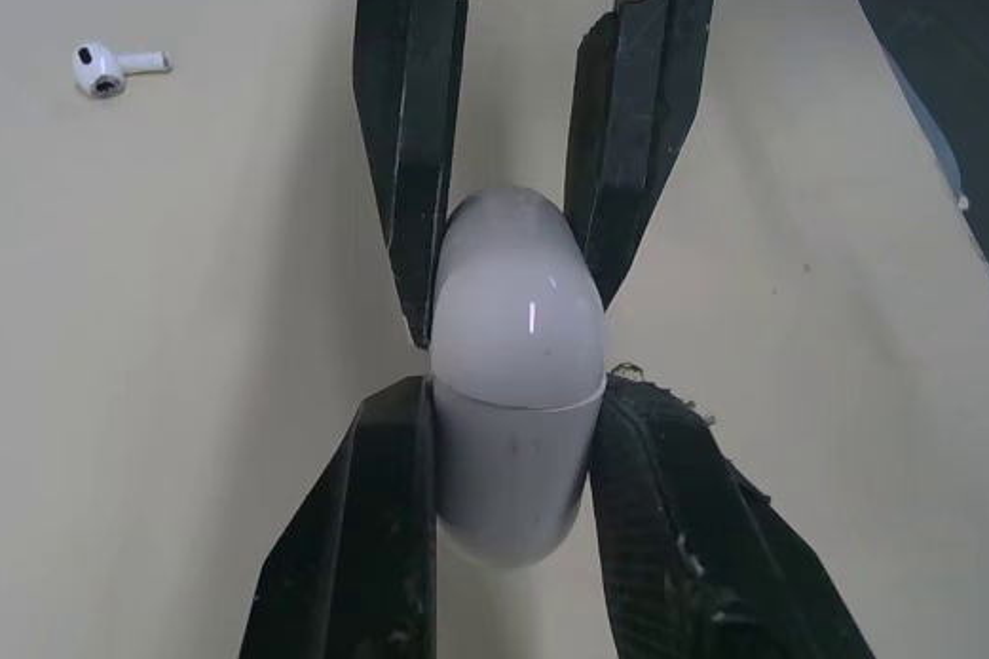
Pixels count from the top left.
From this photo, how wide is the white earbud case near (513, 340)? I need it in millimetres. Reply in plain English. The white earbud case near (513, 340) has a width of 19 mm.
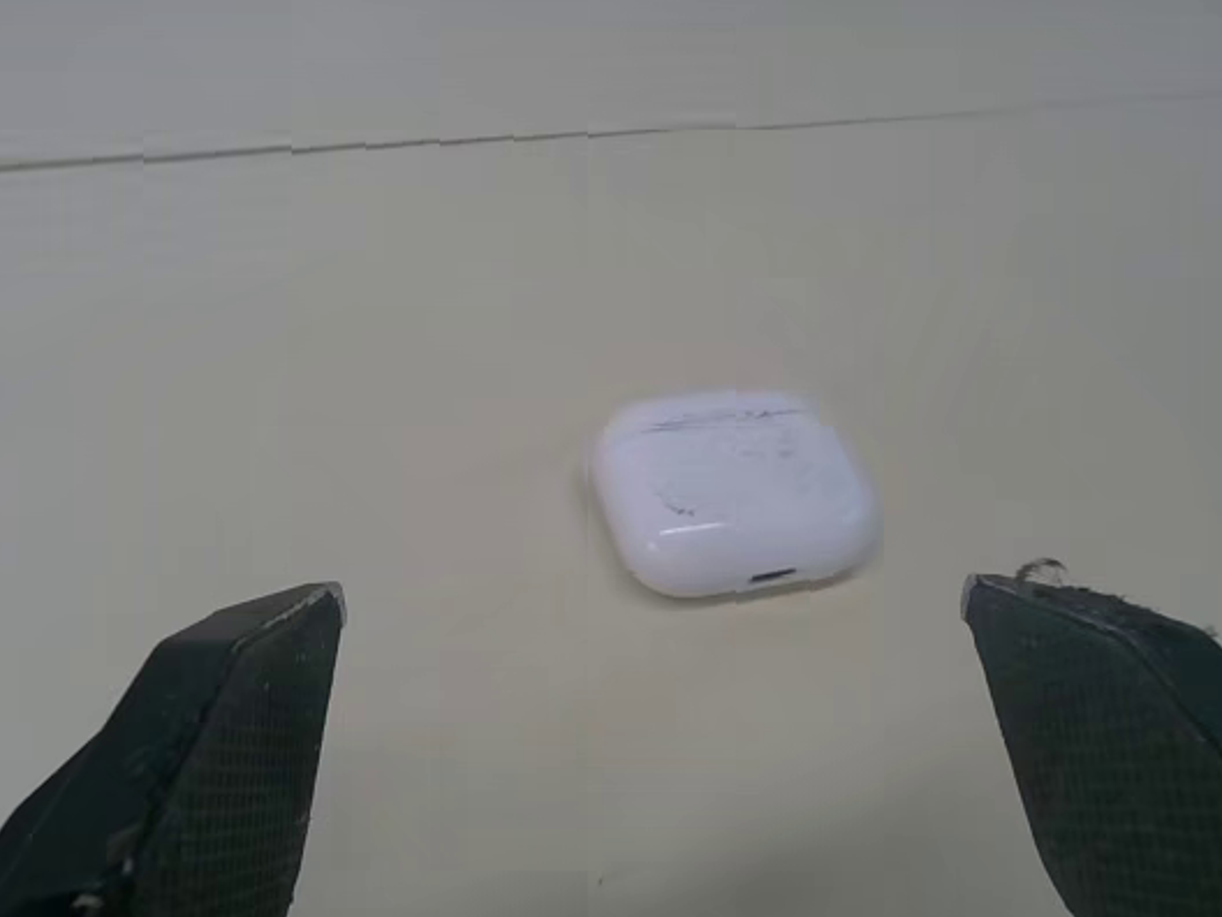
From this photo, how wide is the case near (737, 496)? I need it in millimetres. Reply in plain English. The case near (737, 496) has a width of 48 mm.
